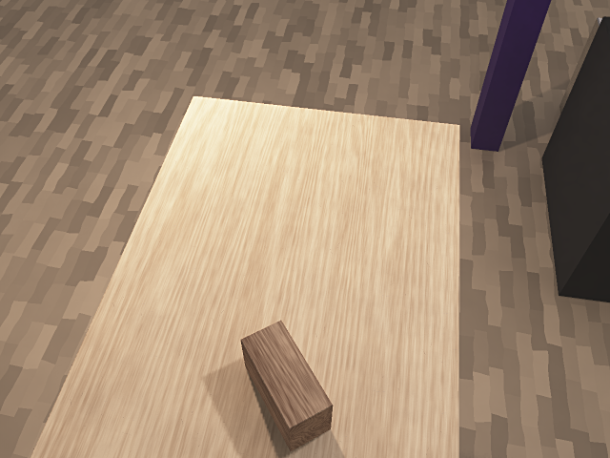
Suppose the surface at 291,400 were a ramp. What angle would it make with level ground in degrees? 0
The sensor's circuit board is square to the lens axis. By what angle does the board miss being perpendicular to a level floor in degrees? 51
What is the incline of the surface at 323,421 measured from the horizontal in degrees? 90
